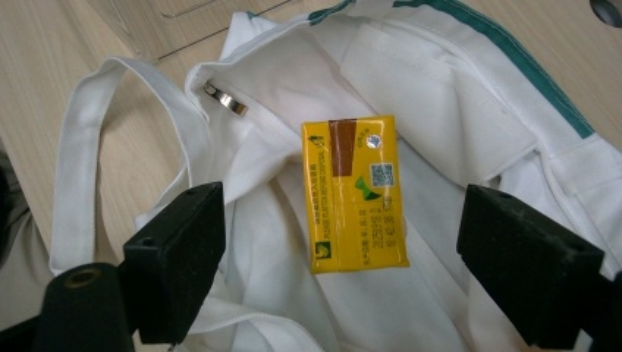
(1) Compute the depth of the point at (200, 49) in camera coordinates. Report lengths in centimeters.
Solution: I'd say 25.8 cm.
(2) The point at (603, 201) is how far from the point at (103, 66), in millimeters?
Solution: Straight line: 315 mm.
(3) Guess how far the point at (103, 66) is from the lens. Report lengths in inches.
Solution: It's roughly 8.2 in from the lens.
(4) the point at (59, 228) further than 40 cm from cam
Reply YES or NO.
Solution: NO
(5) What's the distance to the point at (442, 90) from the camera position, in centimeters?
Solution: Around 21.9 cm.
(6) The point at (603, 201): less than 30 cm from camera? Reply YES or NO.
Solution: YES
